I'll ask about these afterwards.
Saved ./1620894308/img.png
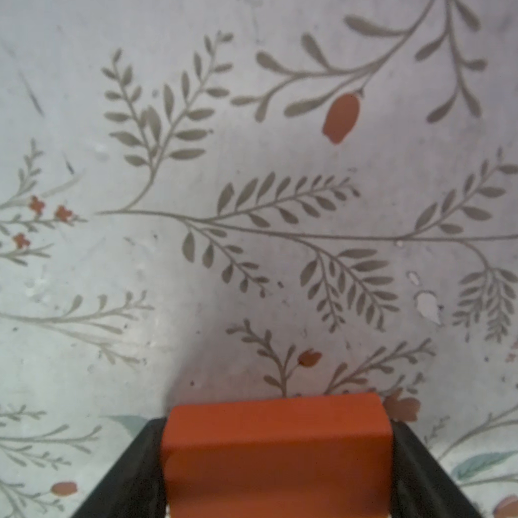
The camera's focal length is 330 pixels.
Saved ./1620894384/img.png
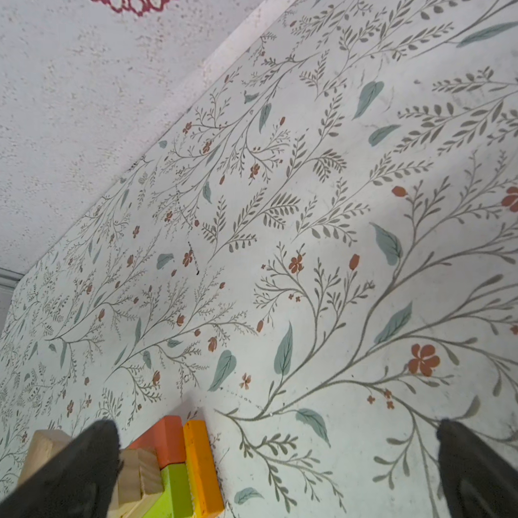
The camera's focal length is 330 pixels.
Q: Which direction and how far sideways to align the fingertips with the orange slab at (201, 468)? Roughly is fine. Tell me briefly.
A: Maybe 51 millimeters to the left.
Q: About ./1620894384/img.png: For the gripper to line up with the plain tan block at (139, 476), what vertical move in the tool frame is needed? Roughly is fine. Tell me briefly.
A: A correction of 129 millimeters down.
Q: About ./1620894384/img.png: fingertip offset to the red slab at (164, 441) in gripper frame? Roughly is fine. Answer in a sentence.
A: Go 78 millimeters to the left, 127 millimeters down and 90 millimeters forward.
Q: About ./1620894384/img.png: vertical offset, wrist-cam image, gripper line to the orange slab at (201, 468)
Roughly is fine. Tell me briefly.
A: About 137 millimeters down.
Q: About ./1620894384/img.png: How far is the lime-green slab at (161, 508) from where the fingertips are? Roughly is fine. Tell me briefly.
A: Approximately 172 millimeters.
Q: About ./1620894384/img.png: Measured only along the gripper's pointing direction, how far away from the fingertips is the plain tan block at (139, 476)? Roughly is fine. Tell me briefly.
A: Approx. 69 millimeters.
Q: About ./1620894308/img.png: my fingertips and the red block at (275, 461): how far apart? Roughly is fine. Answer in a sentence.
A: That's about 10 millimeters.
